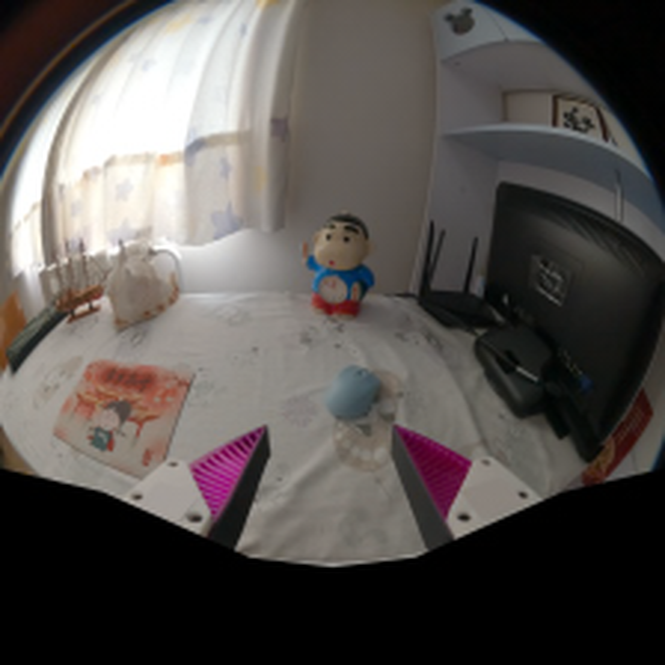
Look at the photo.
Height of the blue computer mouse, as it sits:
39 mm.
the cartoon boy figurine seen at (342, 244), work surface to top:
204 mm.
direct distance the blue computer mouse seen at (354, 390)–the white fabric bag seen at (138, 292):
499 mm.
